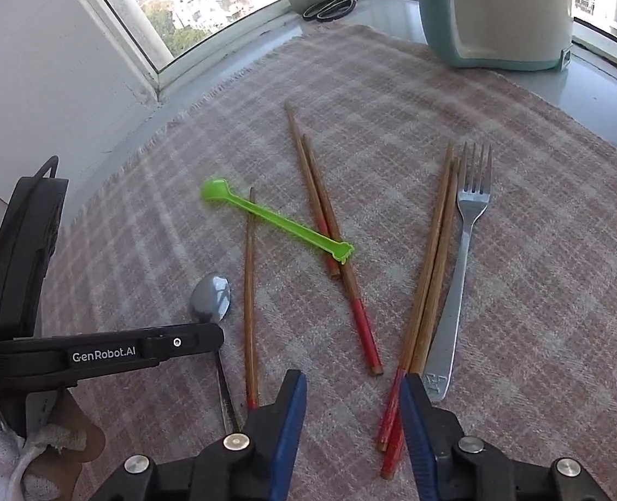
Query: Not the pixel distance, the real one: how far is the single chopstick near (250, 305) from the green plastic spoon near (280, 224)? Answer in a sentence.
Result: The Euclidean distance from the single chopstick near (250, 305) to the green plastic spoon near (280, 224) measures 6.4 centimetres.
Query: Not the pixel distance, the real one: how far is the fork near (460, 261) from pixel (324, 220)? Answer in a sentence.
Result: The Euclidean distance from the fork near (460, 261) to pixel (324, 220) measures 9.9 centimetres.
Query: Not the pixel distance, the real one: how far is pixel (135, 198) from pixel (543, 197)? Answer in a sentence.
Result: The Euclidean distance from pixel (135, 198) to pixel (543, 197) measures 41.2 centimetres.
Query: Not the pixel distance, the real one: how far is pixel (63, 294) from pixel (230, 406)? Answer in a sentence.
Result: The Euclidean distance from pixel (63, 294) to pixel (230, 406) measures 30.5 centimetres.
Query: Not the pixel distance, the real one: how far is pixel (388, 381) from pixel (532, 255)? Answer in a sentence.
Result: The Euclidean distance from pixel (388, 381) to pixel (532, 255) measures 12.1 centimetres.
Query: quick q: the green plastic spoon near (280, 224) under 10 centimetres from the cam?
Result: Nope.
